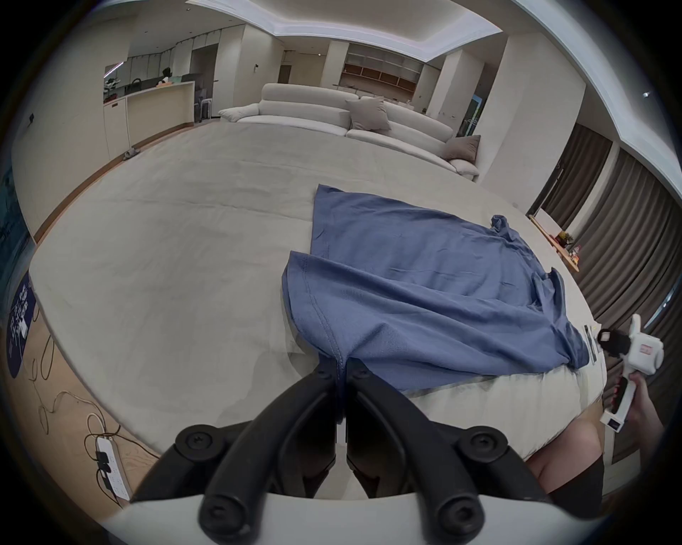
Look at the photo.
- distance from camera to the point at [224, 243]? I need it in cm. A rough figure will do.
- ~23 centimetres
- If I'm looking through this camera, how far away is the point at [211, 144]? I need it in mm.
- ~476 millimetres
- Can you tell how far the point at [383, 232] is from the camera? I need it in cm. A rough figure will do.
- ~30 centimetres
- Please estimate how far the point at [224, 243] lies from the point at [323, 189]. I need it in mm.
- ~206 millimetres
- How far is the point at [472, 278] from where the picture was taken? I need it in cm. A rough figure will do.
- ~26 centimetres
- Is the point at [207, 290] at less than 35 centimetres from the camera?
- yes
